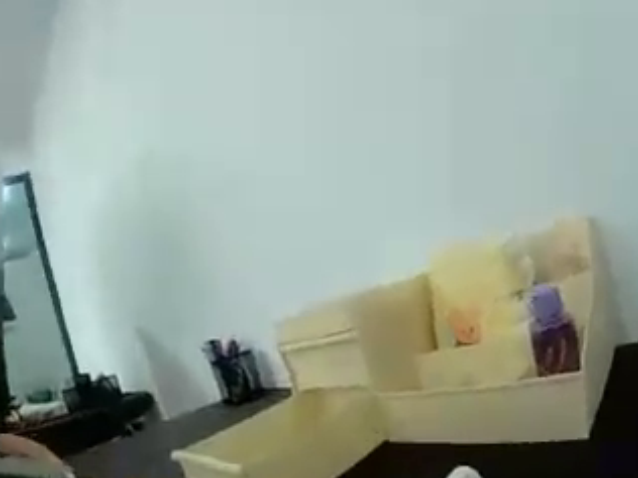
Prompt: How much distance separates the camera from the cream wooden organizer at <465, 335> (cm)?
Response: 44.7 cm

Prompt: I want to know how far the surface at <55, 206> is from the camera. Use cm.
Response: 200.7 cm

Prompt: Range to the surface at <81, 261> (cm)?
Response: 178.5 cm

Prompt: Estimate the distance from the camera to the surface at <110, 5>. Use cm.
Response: 111.8 cm

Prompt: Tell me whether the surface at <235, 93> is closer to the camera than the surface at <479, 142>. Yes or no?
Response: no

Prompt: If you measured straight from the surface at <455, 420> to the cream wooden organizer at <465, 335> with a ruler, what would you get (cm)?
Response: 12.4 cm

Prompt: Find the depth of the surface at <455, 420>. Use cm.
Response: 34.0 cm

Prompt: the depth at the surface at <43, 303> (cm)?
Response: 227.5 cm

